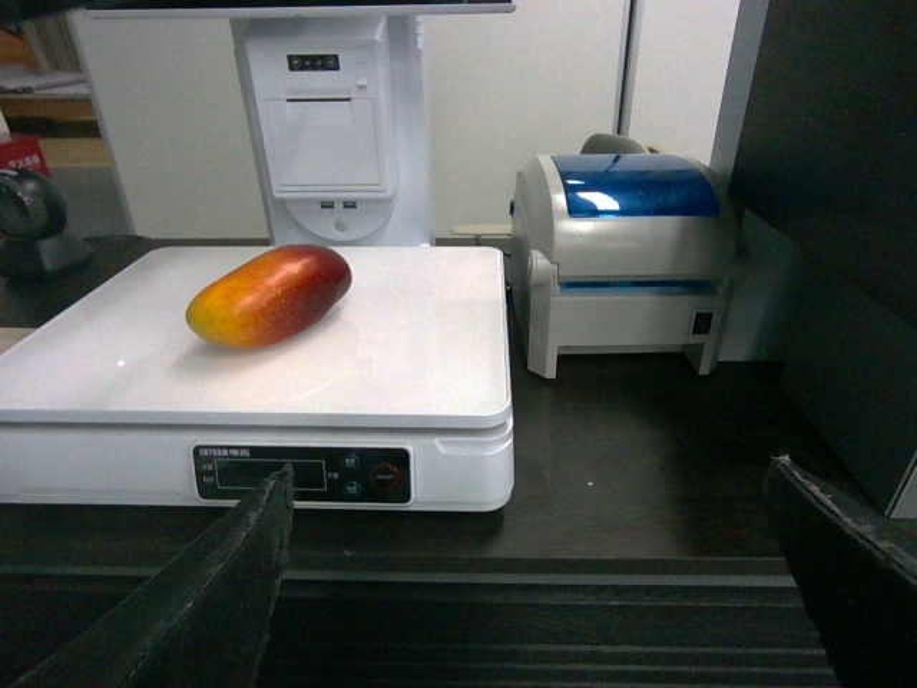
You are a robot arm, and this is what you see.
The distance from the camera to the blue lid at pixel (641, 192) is 48 centimeters.
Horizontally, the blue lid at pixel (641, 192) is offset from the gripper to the right.
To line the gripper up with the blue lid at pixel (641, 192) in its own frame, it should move 13 centimeters right and 5 centimeters down.
